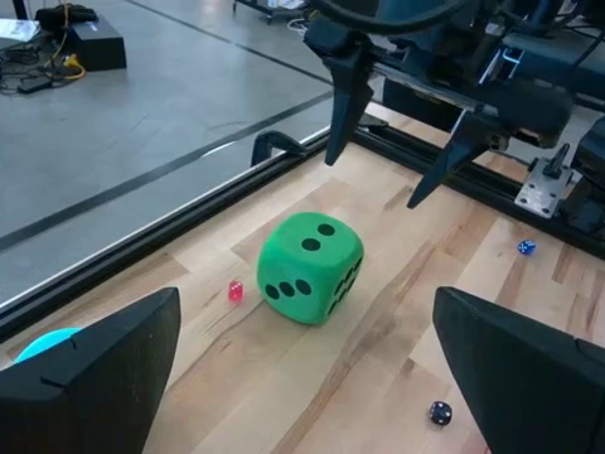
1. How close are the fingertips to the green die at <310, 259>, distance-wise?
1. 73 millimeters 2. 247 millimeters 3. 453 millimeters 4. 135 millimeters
2. 247 millimeters
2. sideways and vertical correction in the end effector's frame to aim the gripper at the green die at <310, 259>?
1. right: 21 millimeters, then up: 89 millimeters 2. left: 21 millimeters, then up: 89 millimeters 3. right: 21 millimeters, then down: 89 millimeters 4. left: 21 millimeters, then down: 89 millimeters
3. right: 21 millimeters, then down: 89 millimeters
